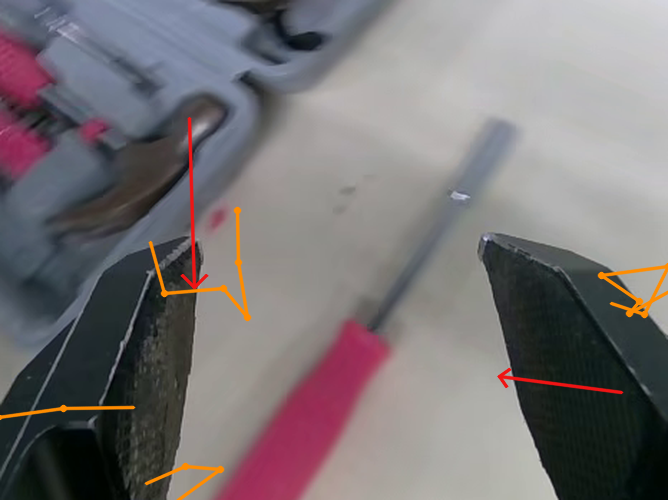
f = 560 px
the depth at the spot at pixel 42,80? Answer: Approximately 0.220 meters.
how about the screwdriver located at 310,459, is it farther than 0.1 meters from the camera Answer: yes
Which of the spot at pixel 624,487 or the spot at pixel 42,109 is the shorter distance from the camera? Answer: That would be the spot at pixel 624,487.
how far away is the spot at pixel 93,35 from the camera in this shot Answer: It's 0.226 meters away.
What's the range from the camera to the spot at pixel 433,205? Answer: Somewhere near 0.202 meters.
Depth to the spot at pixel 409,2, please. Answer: I'd say 0.228 meters.
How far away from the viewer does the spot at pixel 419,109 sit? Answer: Looks like 0.213 meters.
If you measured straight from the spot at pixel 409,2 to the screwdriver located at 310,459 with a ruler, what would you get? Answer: roughly 0.179 meters
